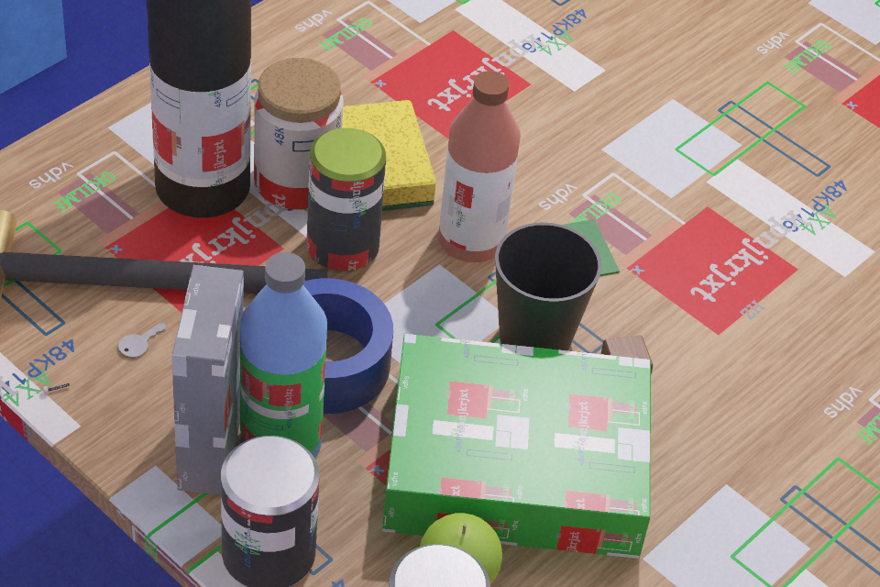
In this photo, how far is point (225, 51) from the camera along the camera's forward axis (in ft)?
5.420

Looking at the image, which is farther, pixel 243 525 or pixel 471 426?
pixel 471 426

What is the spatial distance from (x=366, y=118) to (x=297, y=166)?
120mm

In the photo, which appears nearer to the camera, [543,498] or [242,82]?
[543,498]

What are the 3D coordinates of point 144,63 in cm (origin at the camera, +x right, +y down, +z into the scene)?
(-47.0, -36.5, 311.5)

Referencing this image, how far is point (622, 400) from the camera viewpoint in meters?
1.610

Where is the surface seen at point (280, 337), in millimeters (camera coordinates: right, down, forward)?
(-121, 34, 1489)

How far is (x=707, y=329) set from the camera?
1.747 meters

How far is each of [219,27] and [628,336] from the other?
1.469 ft

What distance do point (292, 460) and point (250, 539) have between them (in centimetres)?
6.7

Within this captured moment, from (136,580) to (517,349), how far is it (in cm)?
99.9

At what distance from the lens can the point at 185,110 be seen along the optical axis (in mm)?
1693

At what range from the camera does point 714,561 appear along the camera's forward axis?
158.0cm

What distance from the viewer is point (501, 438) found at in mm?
1574

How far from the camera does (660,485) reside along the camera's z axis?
1.627 meters

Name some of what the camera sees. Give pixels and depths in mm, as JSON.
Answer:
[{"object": "can", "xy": [269, 512], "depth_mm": 1449}, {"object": "cup", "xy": [544, 274], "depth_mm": 1715}]

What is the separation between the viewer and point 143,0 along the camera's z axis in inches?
126.65

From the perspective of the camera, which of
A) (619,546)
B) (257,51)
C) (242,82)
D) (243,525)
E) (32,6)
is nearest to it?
(243,525)
